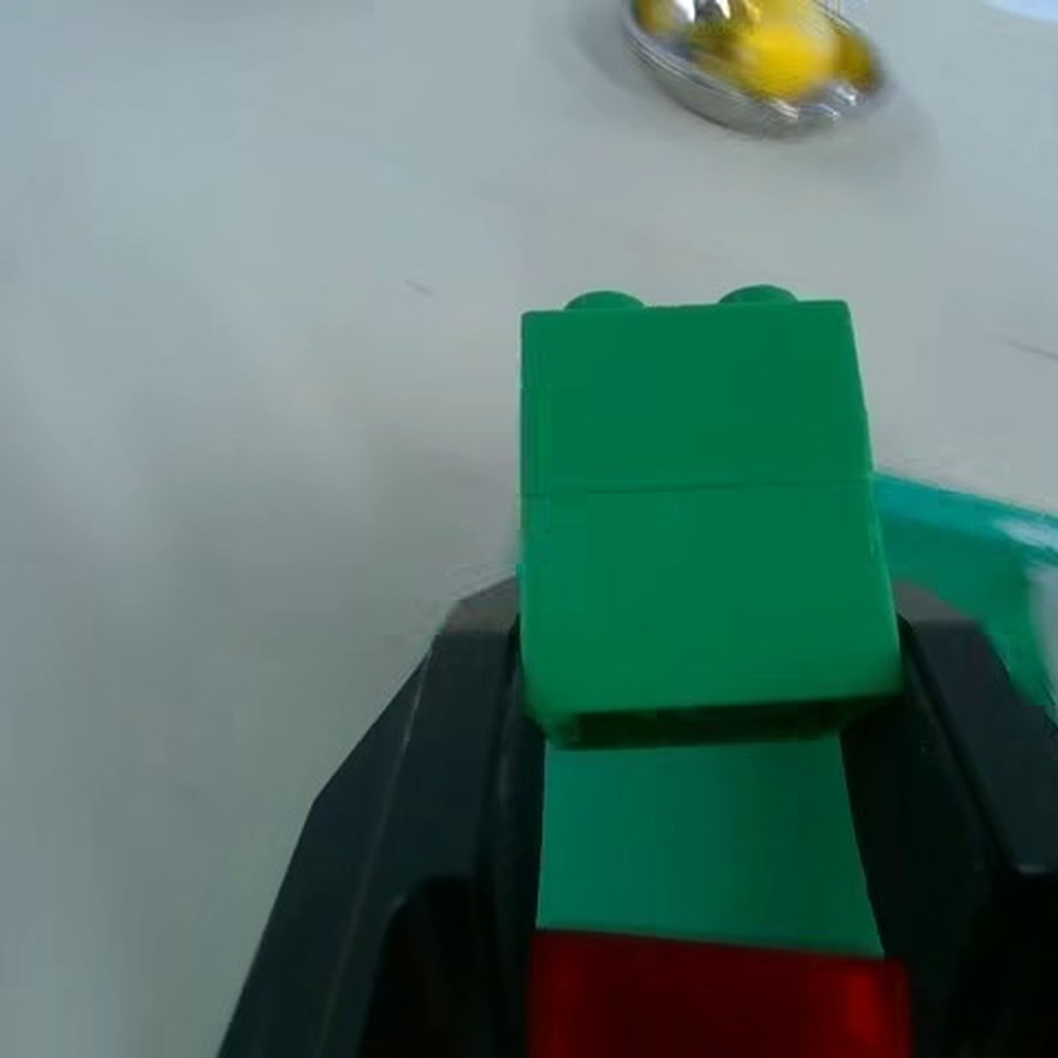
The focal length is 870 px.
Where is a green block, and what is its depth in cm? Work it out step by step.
Position in the image: (741, 391)
Edges: (523, 396), (858, 381)
Size in the image = sqrt((858 - 523)^2 + (396 - 381)^2) = 335 px
Actual size: about 3.2 cm
Depth = focal length * actual size / size in the image = 870 * 3.2 / 335 = 8.3 cm
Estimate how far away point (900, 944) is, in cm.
7.0
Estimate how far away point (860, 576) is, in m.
0.076
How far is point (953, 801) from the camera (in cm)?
6.1
